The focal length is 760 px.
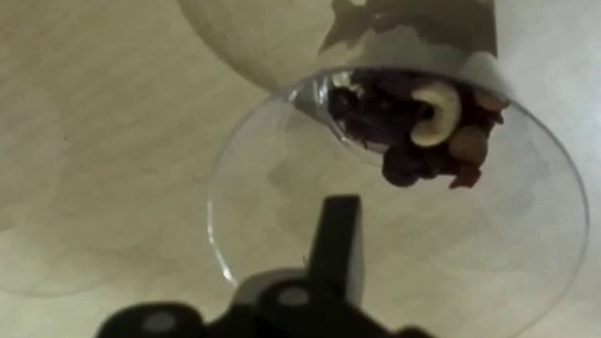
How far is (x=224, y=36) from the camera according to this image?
23.3 centimetres

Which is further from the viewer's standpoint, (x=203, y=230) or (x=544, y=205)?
(x=203, y=230)

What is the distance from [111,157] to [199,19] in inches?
2.44

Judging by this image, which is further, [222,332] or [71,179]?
[71,179]

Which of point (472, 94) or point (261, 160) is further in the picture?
point (261, 160)

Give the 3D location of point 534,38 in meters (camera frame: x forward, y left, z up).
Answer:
(0.214, -0.069, 0.038)

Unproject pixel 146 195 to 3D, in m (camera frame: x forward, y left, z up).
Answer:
(0.273, 0.051, -0.009)

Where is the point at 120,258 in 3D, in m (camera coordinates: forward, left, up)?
(0.292, 0.064, -0.032)

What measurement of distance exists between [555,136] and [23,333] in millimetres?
222

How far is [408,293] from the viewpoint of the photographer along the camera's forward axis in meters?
0.280

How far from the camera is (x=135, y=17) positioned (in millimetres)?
234

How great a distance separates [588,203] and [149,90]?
0.147m

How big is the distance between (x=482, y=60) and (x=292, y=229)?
0.095 meters

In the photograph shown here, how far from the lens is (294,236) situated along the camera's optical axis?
27.3 cm

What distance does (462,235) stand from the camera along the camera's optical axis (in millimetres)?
260

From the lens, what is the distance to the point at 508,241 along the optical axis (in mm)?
258

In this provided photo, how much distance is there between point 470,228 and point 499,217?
1.1cm

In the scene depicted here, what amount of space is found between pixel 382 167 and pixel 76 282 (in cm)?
13.5

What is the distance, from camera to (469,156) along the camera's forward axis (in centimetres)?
21.9

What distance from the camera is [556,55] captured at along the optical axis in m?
0.216

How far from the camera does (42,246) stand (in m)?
0.294

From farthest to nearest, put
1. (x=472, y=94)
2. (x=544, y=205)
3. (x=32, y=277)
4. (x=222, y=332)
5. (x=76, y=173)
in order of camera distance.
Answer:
1. (x=32, y=277)
2. (x=76, y=173)
3. (x=544, y=205)
4. (x=472, y=94)
5. (x=222, y=332)

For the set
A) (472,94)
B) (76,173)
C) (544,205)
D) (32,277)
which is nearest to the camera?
(472,94)
